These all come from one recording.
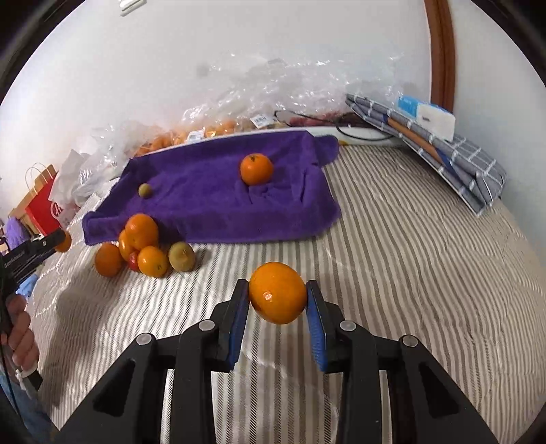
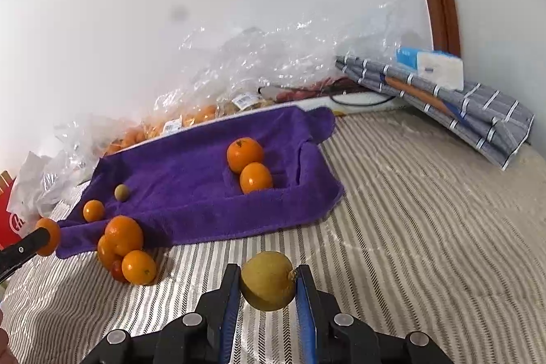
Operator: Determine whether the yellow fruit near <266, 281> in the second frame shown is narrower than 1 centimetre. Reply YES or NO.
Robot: NO.
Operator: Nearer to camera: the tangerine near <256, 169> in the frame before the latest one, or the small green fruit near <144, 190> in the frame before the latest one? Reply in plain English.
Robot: Comparing the tangerine near <256, 169> in the frame before the latest one with the small green fruit near <144, 190> in the frame before the latest one, the nearer to the camera is the tangerine.
